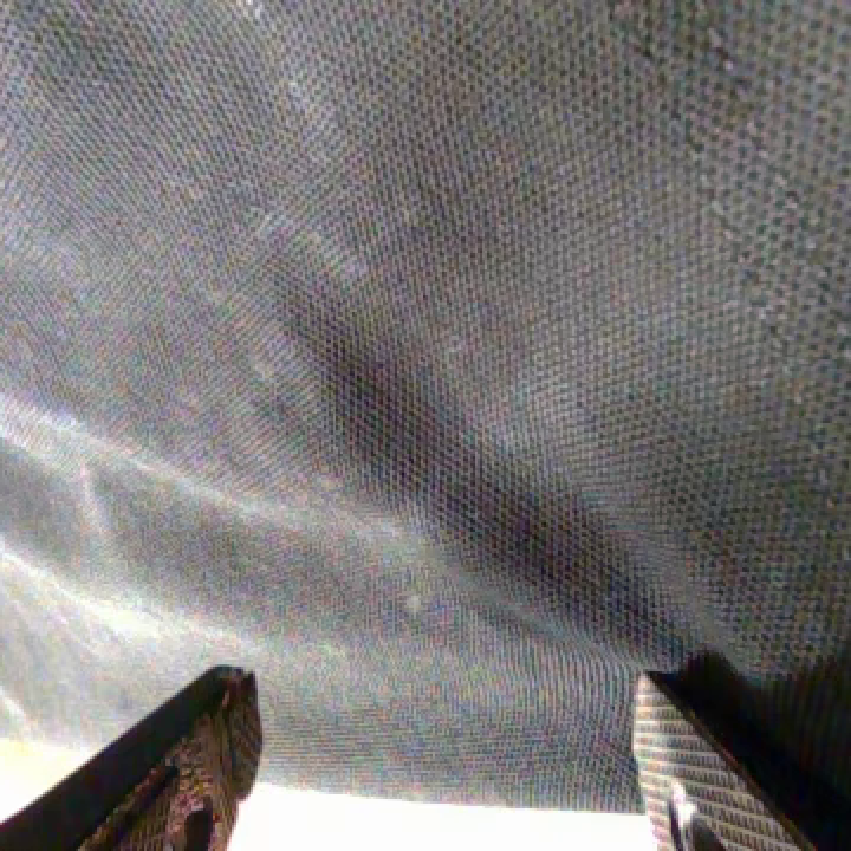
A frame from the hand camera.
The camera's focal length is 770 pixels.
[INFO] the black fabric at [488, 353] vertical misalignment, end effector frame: up: 0.04m
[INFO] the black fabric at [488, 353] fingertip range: 0.04m
